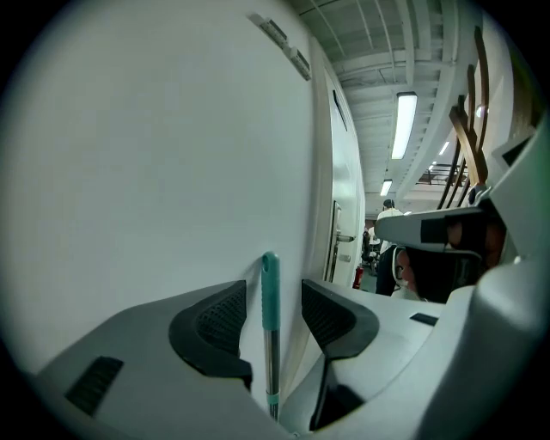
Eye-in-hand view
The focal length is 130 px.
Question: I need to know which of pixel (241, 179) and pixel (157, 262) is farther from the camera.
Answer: Pixel (241, 179) is more distant.

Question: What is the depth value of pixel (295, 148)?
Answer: Depth: 20.9 cm.

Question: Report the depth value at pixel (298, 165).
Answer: Depth: 22.0 cm.

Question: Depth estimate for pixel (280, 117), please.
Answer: I'd estimate 17.3 cm.

